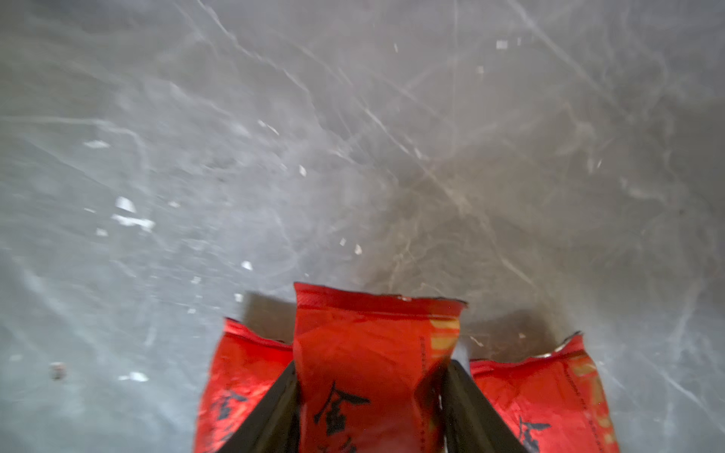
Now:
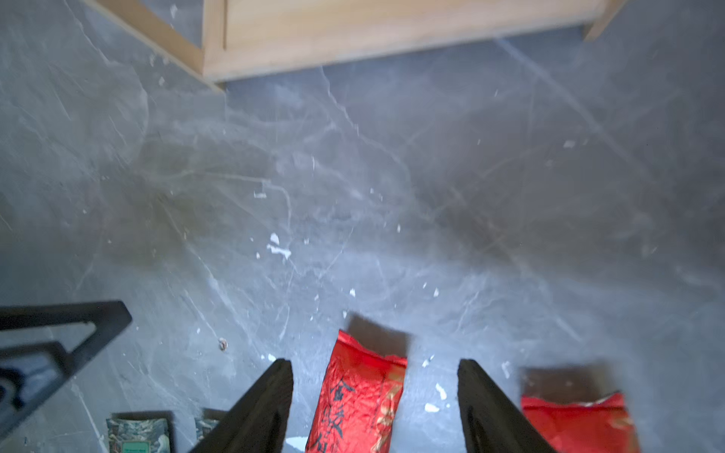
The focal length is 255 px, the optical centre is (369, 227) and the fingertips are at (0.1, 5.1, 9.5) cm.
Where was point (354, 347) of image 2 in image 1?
[249, 339]
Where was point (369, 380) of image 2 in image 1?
[269, 381]
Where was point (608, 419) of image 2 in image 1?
[568, 369]
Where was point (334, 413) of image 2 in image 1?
[219, 439]
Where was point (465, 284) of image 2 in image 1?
[393, 233]
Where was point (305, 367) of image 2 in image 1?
[189, 380]
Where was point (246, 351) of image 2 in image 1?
[96, 374]
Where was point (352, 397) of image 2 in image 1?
[245, 410]
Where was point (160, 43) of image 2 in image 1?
out of view
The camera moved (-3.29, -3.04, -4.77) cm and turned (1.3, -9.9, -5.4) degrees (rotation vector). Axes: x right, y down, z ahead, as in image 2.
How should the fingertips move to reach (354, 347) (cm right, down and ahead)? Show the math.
Match in image 1: (249, 339)
Lens distortion: small
With the camera's turn undone = (249, 339) rotated by (-1.3, 9.9, 5.4) degrees = (289, 329)
Disparity in x = 289 - 354 = -65 px
Pixels from centre = 289 - 369 = -80 px
Depth = (focal length * move right - pixels from centre * move ahead) / disparity = (255 * (-3.29) - (-80) * (-4.77)) / (-65) = (-838.95 - 381.6) / (-65) = -1220.55 / (-65) = 18.8 cm
Right of the camera ~ -1.2 cm
Down from the camera ~ 8.2 cm
Offset = (right, down, depth) - fingertips = (-1.2, 8.2, 18.8) - (0.1, 5.1, 9.5) = (-1.3, 3.1, 9.3) cm
Between the fingers? no
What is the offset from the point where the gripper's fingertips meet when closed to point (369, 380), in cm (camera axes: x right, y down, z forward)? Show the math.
Match in image 1: (269, 381)
Lens distortion: small
With the camera's turn undone = (269, 381) rotated by (-1.3, 9.9, 5.4) degrees = (303, 373)
Disparity in x = 303 - 369 = -66 px
Pixels from centre = 303 - 369 = -66 px
Depth = (focal length * move right - pixels from centre * move ahead) / disparity = (255 * (-3.29) - (-66) * (-4.77)) / (-66) = (-838.95 - 314.82) / (-66) = -1153.77 / (-66) = 17.5 cm
Right of the camera ~ -0.1 cm
Down from the camera ~ 9.8 cm
Offset = (right, down, depth) - fingertips = (-0.1, 9.8, 17.5) - (0.1, 5.1, 9.5) = (-0.2, 4.7, 8.0) cm
Between the fingers? no
